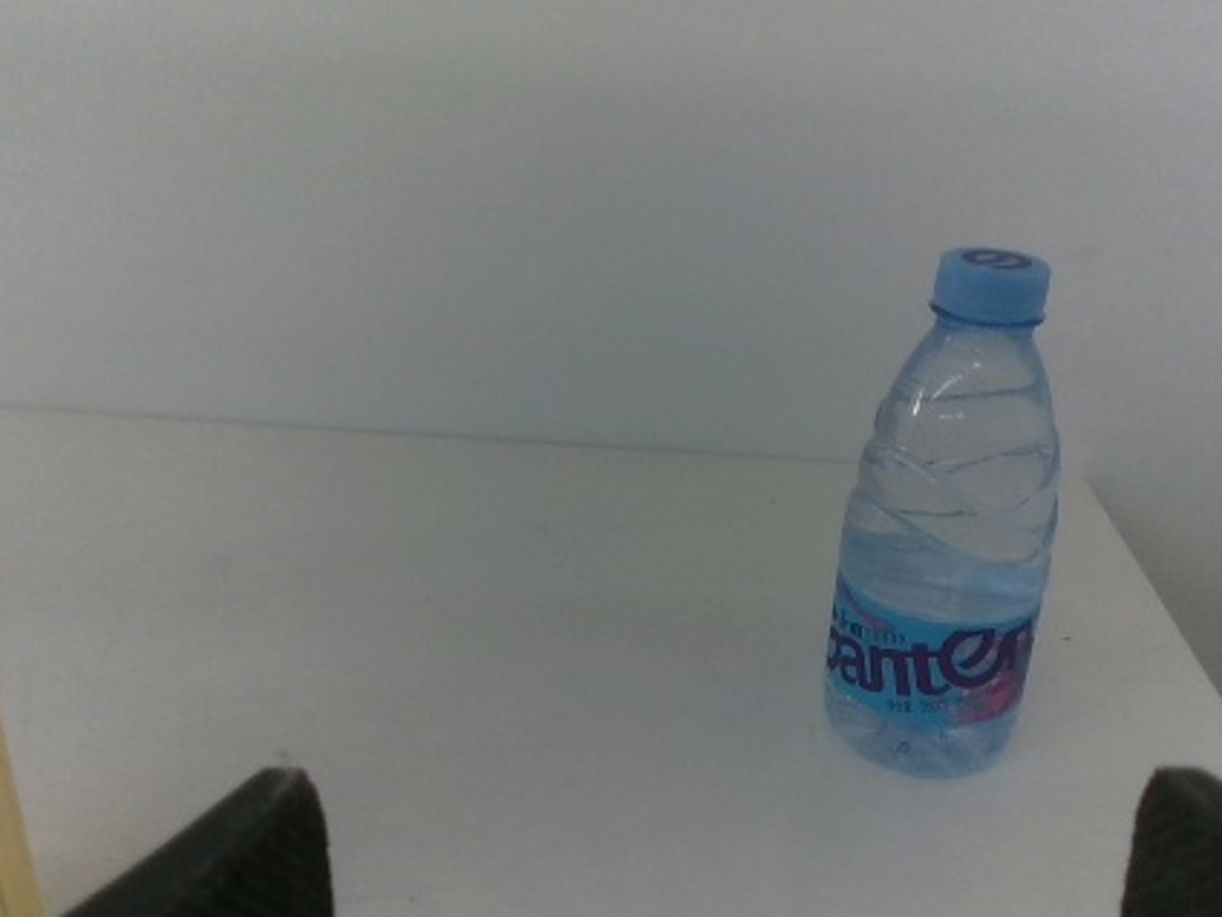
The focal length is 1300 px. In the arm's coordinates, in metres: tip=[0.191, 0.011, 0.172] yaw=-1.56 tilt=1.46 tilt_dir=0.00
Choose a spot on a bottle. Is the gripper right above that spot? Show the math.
Bottle: at (952, 508)
Where the gripper would land: below the picture
Gap right in the picture ~ 0.083 m
Gap up in the picture ~ 0.241 m
Picture right, in the arm's axes = (cos(yaw), sin(yaw)) = (cos(-1.56), sin(-1.56)) = (0.011, -1.000)
Picture up, in the arm's axes = (-sin(yaw), cos(yaw)) = (1.000, 0.011)
Move = gap right * picture right + gap up * picture up = 0.083 * (0.011, -1.000) + 0.241 * (1.000, 0.011) = (0.242, -0.080) m
Goal = tip + move = (0.191, 0.011) + (0.242, -0.080) = (0.433, -0.069) m
Length of the move = sqrt(0.242**2 + (-0.080)**2) = 0.255 m
Lined up (within 0.02 m)? 0.255 >= 0.02, so no
